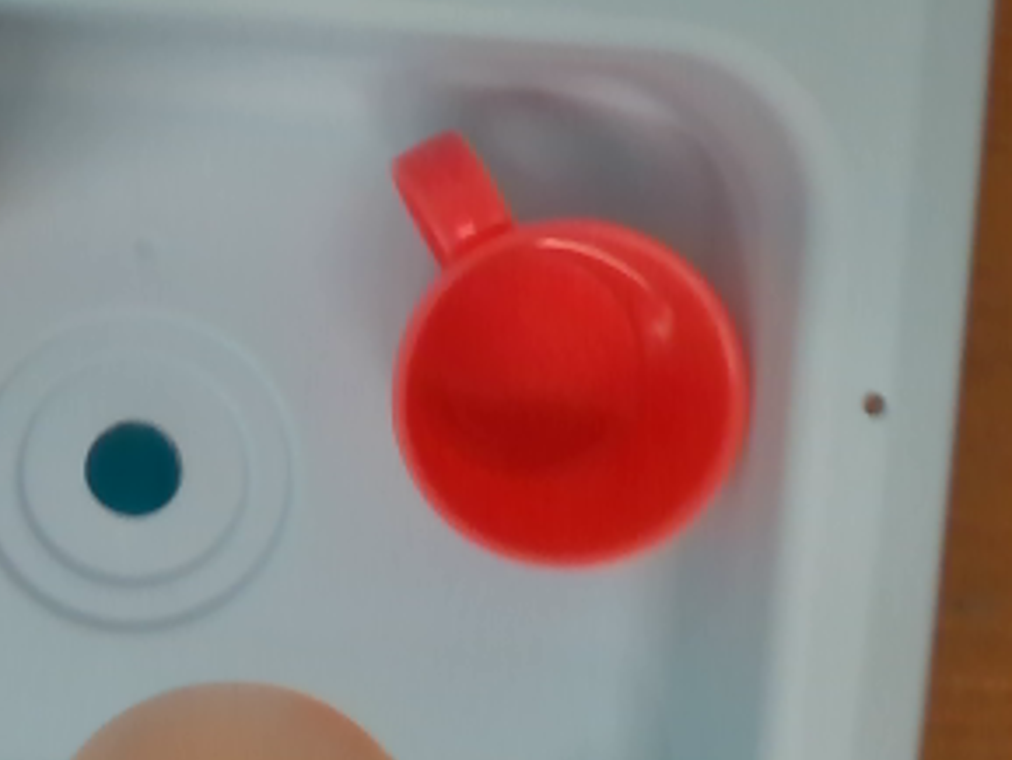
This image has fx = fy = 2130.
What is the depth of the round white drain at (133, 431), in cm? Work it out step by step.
Physical span ≈ 5.9 cm
Endpoints: (133, 313), (133, 625)
Apparent span = 625 - 313 = 312 px
Distance = focal length * physical span / apparent span = 2130 * 5.9 / 312 = 40.3 cm
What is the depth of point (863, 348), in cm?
33.6
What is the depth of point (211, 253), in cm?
39.4
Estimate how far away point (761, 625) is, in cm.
35.1
